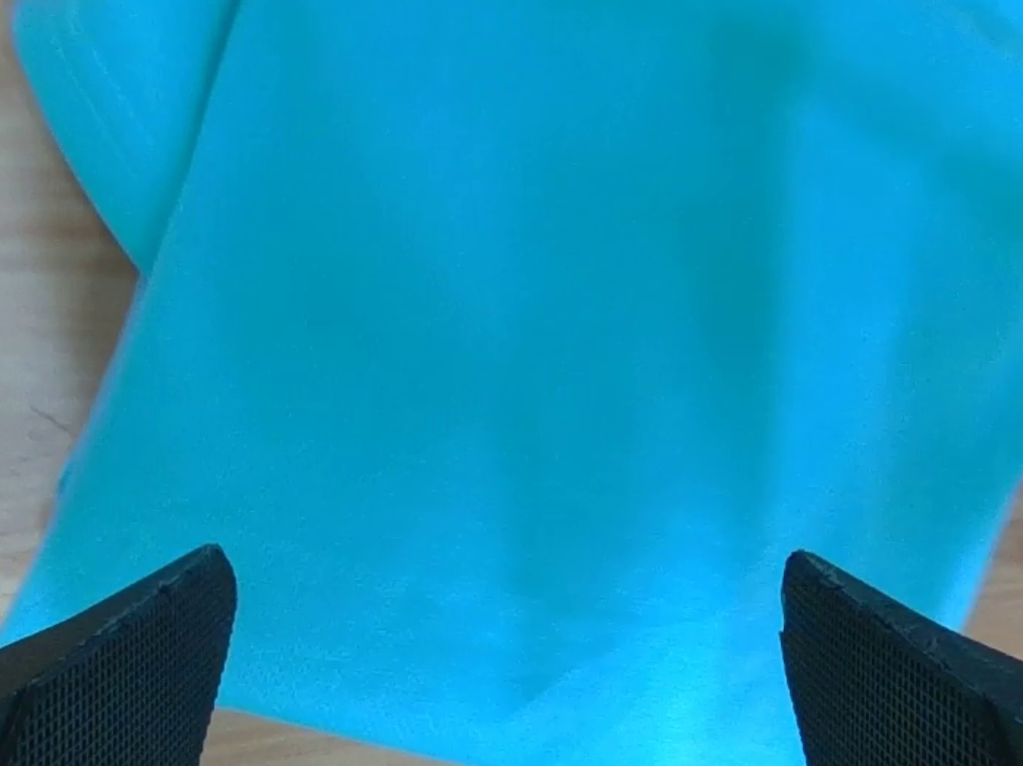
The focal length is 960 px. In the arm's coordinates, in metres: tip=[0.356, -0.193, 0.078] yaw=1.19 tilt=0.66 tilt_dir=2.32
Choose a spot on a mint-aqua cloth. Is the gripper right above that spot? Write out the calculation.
Mint-aqua cloth: at (636, 213)
Going straight down, the gripper lands at: (405, 449)
Offset right in the image: about 0.055 m
Offset up in the image: about 0.052 m
Image right, in the arm's axes = (cos(yaw), sin(yaw)) = (cos(1.19), sin(1.19)) = (0.372, 0.928)
Image up, in the arm's axes = (-sin(yaw), cos(yaw)) = (-0.928, 0.372)
Move = offset right * image right + offset up * image up = 0.055 * (0.372, 0.928) + 0.052 * (-0.928, 0.372) = (-0.028, 0.070) m
Target = tip + move = (0.356, -0.193) + (-0.028, 0.070) = (0.328, -0.123) m
Length of the move = sqrt((-0.028)^2 + 0.070^2) = 0.075 m
Lined up (within 0.02 m)? 0.075 >= 0.02, so no
